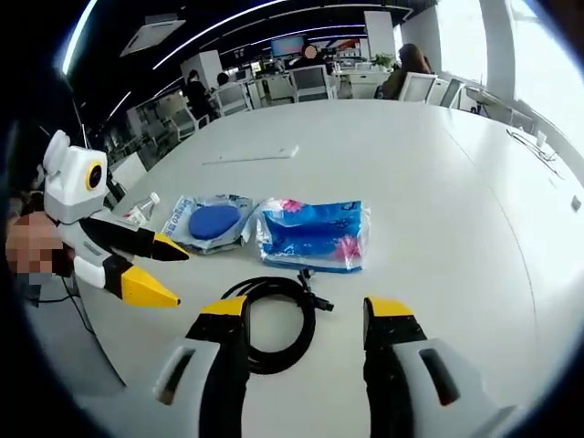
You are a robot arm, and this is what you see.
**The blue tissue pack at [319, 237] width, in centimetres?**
14 centimetres

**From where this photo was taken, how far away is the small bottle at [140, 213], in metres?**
0.34 metres

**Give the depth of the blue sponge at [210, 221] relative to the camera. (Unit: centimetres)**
31 centimetres

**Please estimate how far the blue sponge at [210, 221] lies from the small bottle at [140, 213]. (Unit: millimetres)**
231 millimetres

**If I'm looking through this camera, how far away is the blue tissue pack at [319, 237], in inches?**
9 inches

